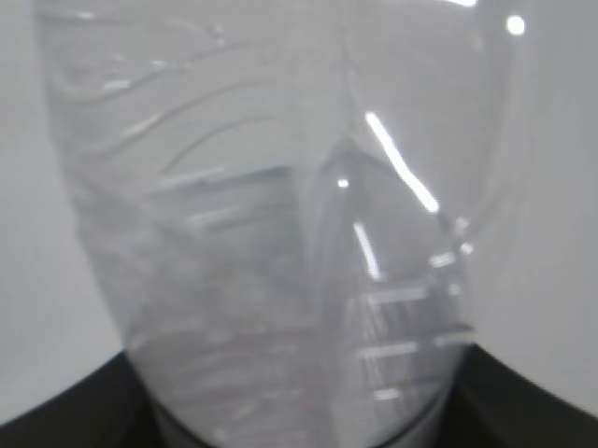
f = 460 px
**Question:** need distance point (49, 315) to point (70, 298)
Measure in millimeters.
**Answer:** 15

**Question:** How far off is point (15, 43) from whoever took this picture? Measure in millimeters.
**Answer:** 290

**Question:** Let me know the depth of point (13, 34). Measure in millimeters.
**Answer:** 289

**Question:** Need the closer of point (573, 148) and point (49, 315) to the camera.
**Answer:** point (49, 315)

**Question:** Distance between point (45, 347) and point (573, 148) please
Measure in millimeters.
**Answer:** 334

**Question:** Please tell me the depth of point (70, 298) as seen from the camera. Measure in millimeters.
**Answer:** 249

